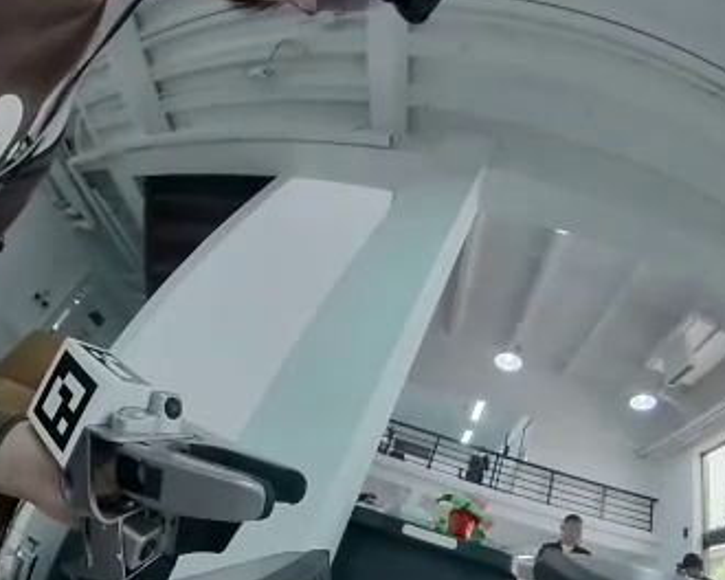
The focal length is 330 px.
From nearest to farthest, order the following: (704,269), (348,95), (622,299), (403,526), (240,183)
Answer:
(403,526)
(704,269)
(348,95)
(240,183)
(622,299)

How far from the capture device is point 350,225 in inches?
69.47

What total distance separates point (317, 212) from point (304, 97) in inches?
30.94

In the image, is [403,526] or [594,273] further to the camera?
[594,273]

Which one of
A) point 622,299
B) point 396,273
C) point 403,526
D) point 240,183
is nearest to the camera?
point 403,526

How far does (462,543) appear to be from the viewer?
2.089 feet

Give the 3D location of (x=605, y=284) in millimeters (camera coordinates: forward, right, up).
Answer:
(4831, 4044, 311)

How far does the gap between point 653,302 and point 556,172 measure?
487.1 centimetres

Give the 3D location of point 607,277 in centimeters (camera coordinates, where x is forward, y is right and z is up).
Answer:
(473.3, 399.7, 42.0)

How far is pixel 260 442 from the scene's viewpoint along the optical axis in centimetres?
64.5

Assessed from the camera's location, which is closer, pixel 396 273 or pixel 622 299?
pixel 396 273

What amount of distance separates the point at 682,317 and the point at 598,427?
9.908ft

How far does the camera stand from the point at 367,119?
185.6 centimetres

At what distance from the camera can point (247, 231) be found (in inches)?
70.21

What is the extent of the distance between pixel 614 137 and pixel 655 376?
20.686 feet

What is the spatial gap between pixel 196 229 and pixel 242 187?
723 millimetres

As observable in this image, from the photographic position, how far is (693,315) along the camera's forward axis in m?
3.925

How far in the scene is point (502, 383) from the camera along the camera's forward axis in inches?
262.78

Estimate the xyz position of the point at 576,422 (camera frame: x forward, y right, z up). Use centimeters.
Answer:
(578.9, 460.5, -266.8)

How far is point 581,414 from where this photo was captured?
5.862 meters

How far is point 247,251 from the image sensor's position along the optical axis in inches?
65.86

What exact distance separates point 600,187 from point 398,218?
3.572 ft

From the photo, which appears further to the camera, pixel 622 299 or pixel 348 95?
pixel 622 299
